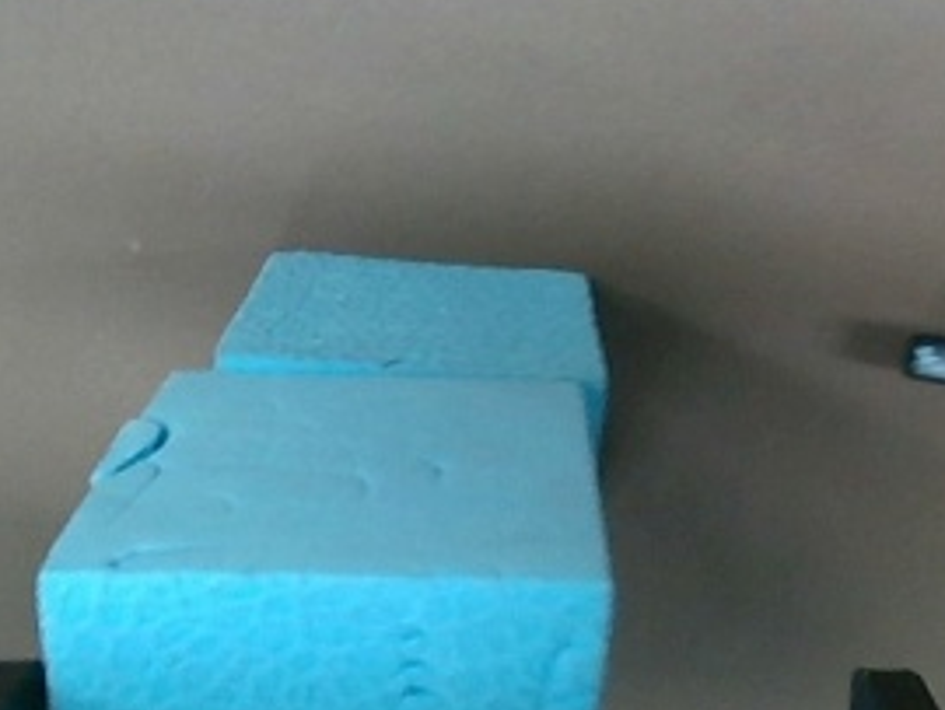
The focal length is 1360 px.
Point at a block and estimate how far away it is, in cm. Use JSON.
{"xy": [330, 592], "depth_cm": 13.3}
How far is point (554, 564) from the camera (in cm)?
13.5
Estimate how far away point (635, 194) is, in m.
0.25
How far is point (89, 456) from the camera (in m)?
0.26
